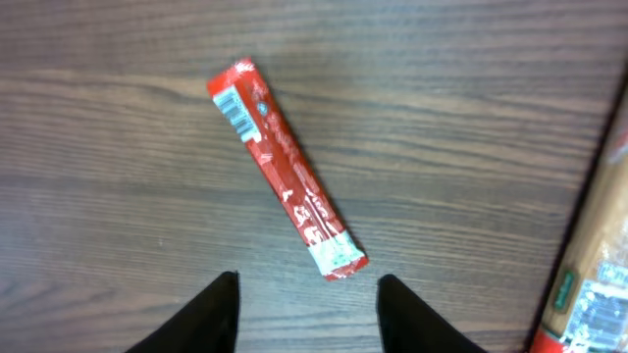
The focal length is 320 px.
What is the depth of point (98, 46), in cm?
19.8
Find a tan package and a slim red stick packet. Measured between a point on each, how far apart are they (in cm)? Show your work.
Tan package: at (585, 314), depth ≈ 19.9 cm
Slim red stick packet: at (238, 88), depth ≈ 18.8 cm
Gap across the image ≈ 25.6 cm
Depth gap = 19.9 - 18.8 = 1.1 cm
Distance = sqrt(gap across the image^2 + depth gap^2) = sqrt(25.6^2 + 1.1^2) = 25.6 cm
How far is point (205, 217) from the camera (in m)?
0.225
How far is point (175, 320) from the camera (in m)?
0.066
